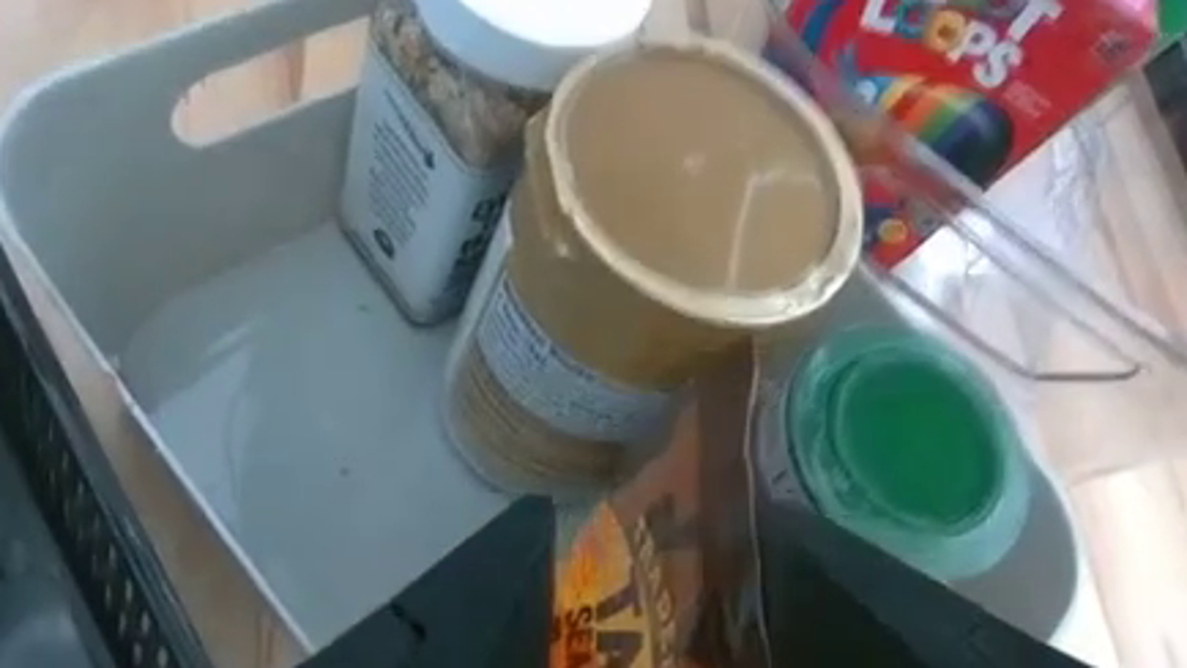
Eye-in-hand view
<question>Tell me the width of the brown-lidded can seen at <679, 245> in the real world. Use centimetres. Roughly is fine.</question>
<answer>5 centimetres</answer>
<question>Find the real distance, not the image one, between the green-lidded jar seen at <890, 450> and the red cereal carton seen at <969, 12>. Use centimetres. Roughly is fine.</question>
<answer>13 centimetres</answer>
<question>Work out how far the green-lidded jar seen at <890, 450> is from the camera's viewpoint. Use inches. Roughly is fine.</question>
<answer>6 inches</answer>
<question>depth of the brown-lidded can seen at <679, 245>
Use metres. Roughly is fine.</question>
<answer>0.14 metres</answer>
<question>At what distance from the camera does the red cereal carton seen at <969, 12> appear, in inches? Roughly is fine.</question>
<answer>8 inches</answer>
